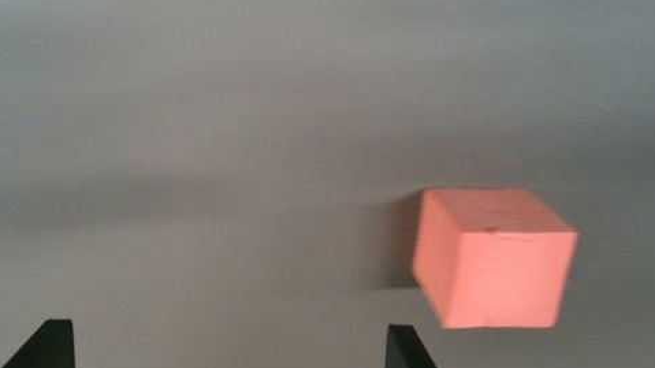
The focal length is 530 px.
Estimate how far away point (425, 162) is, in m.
0.318
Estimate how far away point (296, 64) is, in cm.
29.8
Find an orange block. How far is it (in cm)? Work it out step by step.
Location: (492, 249)
Opposite edges: (415, 258), (570, 258)
Size in pixels = 570 - 415 = 155 px
Real size ≈ 8.6 cm
Depth = focal length × real size / size in pixels = 530 × 8.6 / 155 = 29.4 cm
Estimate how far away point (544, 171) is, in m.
0.321
